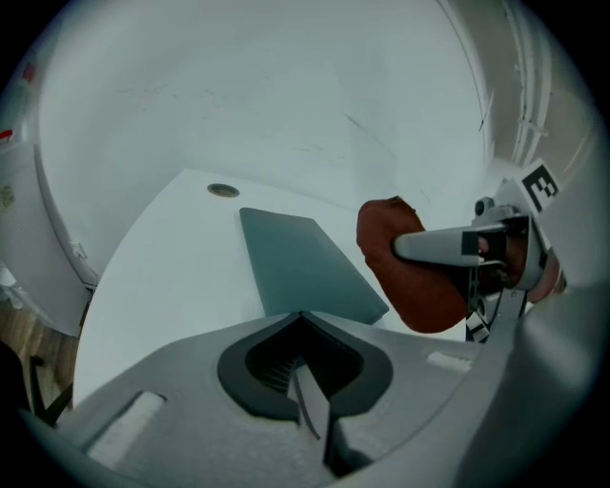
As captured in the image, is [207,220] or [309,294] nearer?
[309,294]

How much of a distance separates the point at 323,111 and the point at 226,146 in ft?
0.988

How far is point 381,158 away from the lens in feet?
1.698

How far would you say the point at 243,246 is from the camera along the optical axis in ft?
0.579

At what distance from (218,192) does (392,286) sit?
1.066ft

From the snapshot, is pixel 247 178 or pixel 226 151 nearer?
pixel 226 151

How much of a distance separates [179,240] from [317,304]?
6.69 inches

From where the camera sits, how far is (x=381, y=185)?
61.2 cm

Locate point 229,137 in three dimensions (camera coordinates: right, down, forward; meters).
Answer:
(-0.201, -0.278, 0.308)

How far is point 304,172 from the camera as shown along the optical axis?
452 millimetres

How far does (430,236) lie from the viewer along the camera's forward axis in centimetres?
10.1

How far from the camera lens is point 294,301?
5.46 inches

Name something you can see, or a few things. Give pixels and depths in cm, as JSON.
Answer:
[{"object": "notebook", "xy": [295, 263], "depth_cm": 17.0}]

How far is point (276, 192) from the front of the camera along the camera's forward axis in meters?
0.407

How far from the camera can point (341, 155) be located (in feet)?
1.504

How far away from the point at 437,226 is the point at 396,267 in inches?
72.23

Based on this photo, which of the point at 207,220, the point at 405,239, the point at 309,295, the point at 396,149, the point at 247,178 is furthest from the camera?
the point at 396,149

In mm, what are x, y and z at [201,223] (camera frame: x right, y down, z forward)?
(-141, -26, 172)
